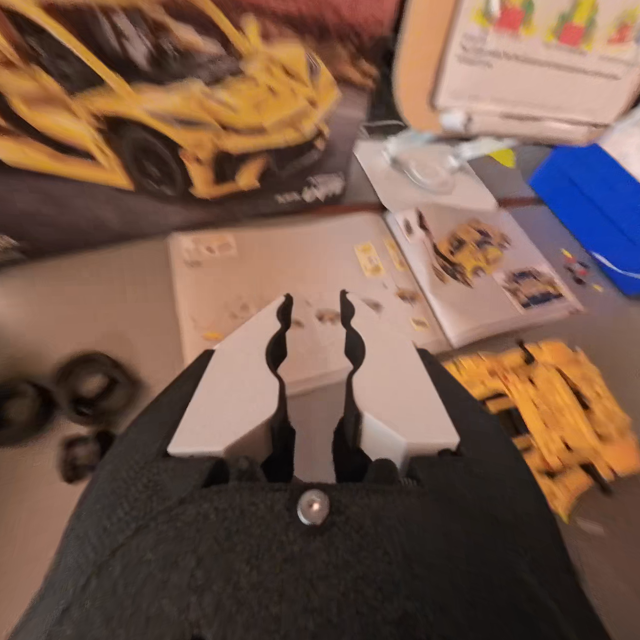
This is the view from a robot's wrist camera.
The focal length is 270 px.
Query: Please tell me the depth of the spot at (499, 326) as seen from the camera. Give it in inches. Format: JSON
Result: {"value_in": 12.8}
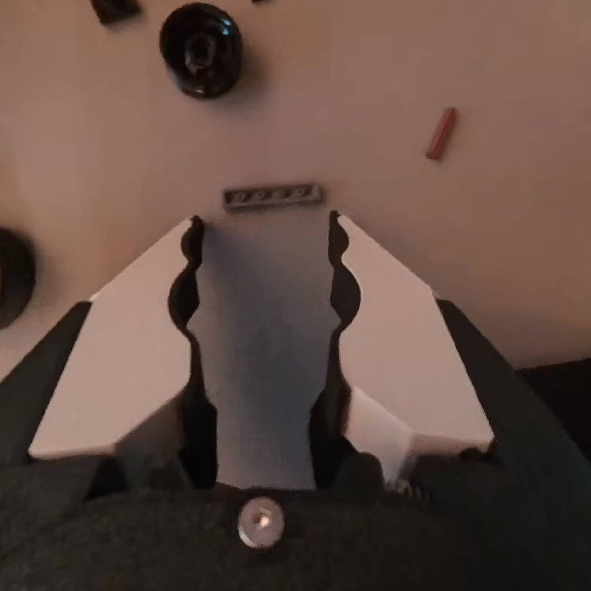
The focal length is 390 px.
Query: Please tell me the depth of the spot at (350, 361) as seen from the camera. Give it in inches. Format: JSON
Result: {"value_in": 3.1}
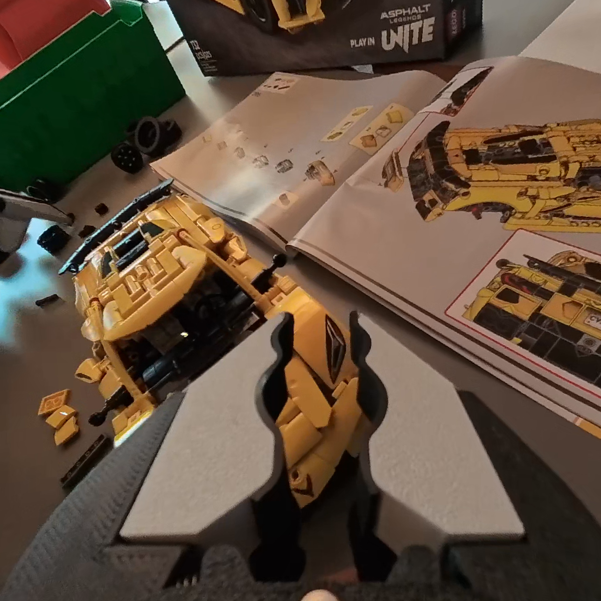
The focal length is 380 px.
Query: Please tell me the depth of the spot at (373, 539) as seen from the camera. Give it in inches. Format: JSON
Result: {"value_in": 5.8}
